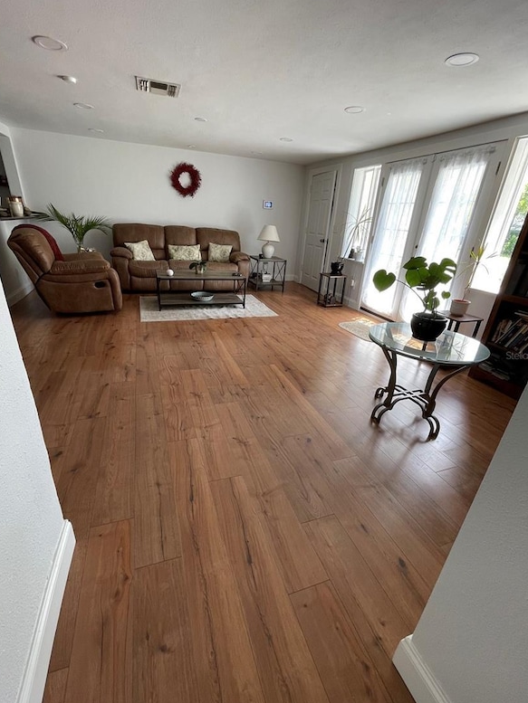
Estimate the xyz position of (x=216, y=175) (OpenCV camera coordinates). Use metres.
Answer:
(-0.86, -3.20, 5.70)

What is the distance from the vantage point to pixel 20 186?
15.8 feet

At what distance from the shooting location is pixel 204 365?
2.72 meters

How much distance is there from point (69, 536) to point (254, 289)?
497cm

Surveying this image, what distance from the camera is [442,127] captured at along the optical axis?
10.5 ft

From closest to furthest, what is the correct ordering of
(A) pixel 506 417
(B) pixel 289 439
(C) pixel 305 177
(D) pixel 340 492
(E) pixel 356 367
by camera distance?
1. (D) pixel 340 492
2. (B) pixel 289 439
3. (A) pixel 506 417
4. (E) pixel 356 367
5. (C) pixel 305 177

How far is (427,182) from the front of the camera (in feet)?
11.8

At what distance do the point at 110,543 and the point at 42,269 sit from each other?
11.0 ft

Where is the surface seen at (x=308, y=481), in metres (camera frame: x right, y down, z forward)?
(0.23, 0.67, 1.58)

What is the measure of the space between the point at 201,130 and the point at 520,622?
5.01 m

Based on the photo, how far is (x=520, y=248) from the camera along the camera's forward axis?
2.58 meters

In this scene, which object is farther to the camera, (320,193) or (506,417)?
(320,193)

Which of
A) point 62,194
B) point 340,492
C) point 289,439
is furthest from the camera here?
point 62,194

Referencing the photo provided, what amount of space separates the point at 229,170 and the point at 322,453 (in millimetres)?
5647

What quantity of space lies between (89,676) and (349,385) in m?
2.20

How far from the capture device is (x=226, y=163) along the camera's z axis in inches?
224

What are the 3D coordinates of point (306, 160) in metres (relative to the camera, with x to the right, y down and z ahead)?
(0.75, -3.40, 5.58)

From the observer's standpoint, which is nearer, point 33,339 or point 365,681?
point 365,681

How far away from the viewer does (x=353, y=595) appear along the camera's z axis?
3.63 ft

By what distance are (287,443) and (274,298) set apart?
370cm

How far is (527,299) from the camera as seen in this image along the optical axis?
8.45ft

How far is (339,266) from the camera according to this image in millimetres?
4897

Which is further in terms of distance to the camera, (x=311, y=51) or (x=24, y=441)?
(x=311, y=51)
